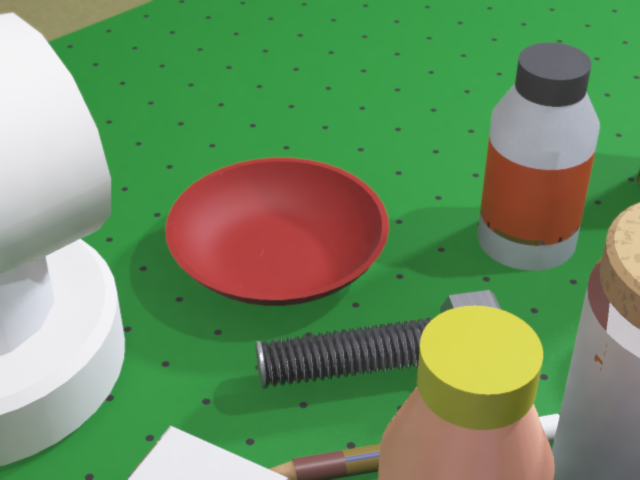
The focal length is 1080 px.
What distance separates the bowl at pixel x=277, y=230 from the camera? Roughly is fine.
51 cm
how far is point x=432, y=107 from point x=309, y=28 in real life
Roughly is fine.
11 cm
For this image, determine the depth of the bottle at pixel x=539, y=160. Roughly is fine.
45 cm
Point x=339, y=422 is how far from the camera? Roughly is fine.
43 cm
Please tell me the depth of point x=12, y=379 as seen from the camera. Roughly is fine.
40 cm
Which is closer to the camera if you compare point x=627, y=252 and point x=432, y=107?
point x=627, y=252
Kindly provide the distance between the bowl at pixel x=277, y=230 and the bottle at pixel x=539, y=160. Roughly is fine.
13 cm
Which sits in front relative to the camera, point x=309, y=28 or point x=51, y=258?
point x=51, y=258
